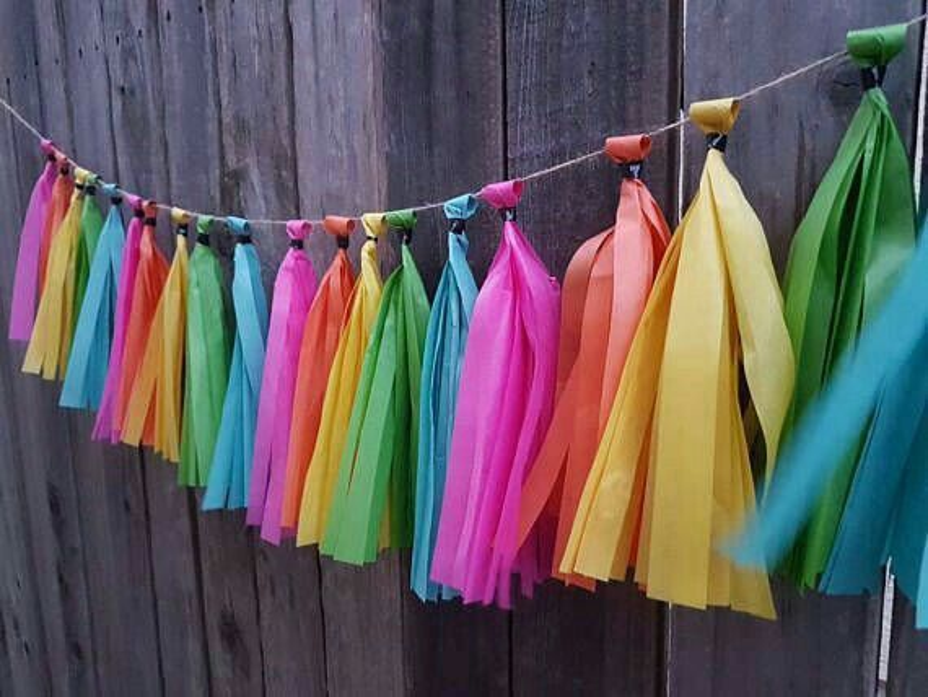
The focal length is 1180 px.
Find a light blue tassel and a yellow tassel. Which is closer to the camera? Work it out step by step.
Light blue tassel: at (440, 393), depth ≈ 94.5 cm
Yellow tassel: at (694, 407), depth ≈ 78.2 cm
Compare the depths: 78.2 < 94.5
Closer: yellow tassel
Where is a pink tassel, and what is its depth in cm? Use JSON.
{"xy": [500, 422], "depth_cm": 88.8}
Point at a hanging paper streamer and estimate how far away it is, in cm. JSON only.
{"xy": [849, 264], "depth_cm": 77.0}
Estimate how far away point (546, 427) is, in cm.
89.8
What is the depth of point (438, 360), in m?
0.944
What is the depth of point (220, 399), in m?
1.128
